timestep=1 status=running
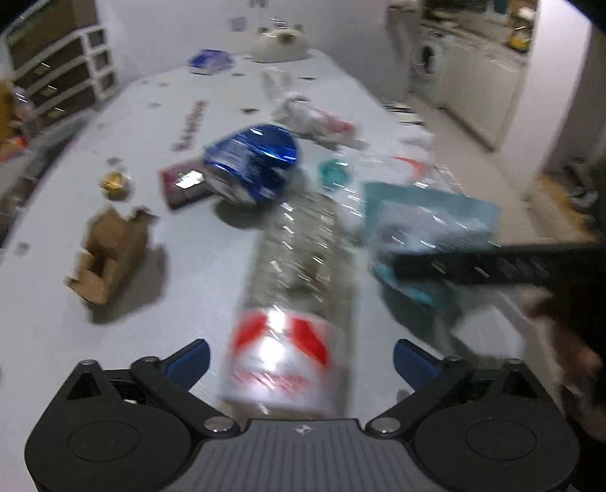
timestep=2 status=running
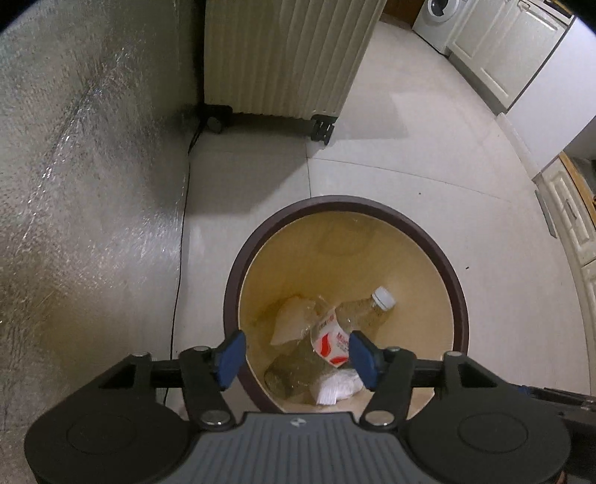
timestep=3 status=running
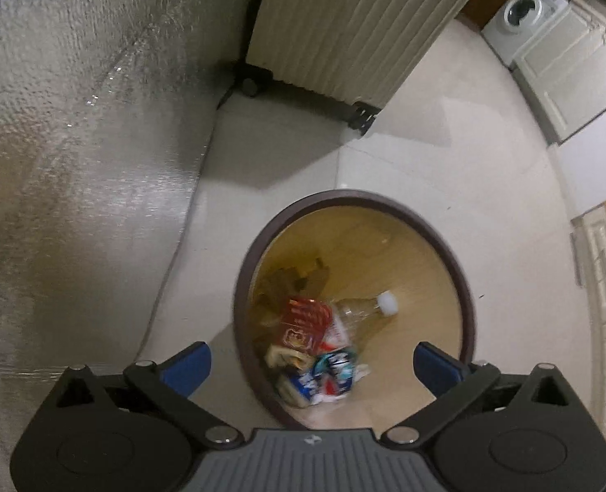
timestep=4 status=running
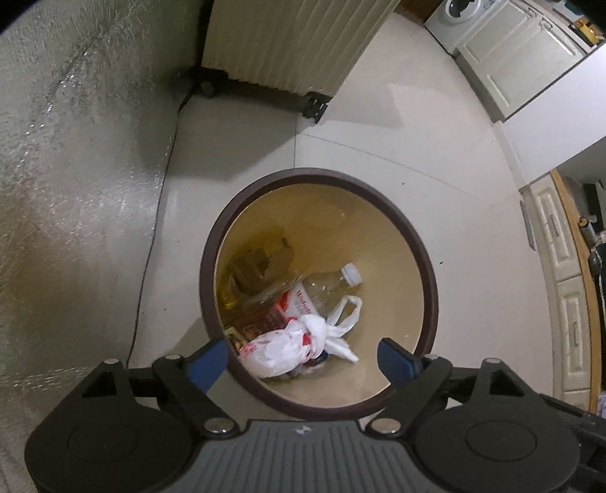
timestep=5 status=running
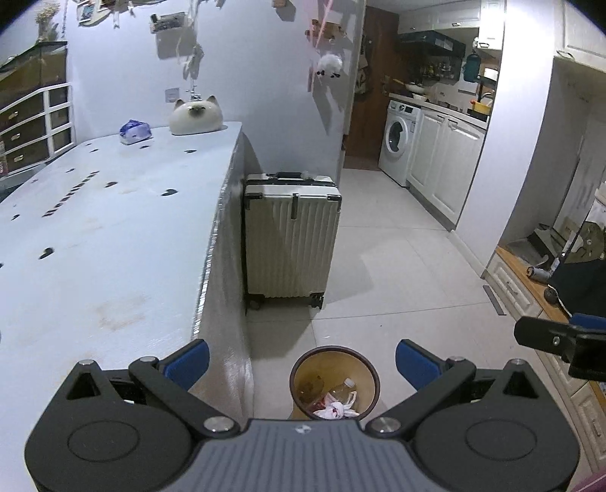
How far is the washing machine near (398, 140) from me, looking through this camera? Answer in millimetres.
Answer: 2496 mm.
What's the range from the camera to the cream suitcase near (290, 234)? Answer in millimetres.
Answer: 1033 mm.
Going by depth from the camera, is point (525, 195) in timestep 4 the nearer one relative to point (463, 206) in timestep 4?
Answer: No.
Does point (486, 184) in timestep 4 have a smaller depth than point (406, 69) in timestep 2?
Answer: Yes.
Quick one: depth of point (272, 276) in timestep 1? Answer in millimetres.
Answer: 145 mm.
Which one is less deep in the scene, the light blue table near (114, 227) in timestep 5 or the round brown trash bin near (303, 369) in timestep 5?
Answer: The light blue table.
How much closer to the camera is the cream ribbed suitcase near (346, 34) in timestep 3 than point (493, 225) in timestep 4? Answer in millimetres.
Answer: 344 mm.
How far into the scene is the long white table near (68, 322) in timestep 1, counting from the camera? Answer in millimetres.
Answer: 211 mm.
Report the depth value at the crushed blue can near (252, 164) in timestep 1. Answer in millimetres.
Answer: 254 mm.
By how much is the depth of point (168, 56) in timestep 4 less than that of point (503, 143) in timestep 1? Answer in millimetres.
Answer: 1219 mm.
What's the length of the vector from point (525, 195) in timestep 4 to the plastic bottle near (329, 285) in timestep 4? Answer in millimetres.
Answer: 1325 mm.
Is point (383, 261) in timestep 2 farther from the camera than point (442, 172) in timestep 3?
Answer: No.
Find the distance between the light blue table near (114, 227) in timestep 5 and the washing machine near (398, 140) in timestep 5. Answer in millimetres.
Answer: 2812 mm.
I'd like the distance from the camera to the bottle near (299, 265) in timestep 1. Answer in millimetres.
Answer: 147 mm.
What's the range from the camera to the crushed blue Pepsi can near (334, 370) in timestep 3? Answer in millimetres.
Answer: 375 mm.
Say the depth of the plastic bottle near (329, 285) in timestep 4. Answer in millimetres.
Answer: 387 mm.
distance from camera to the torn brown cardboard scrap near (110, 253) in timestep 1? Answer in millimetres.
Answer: 205 mm.
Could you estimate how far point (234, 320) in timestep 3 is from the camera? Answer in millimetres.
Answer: 223 mm.
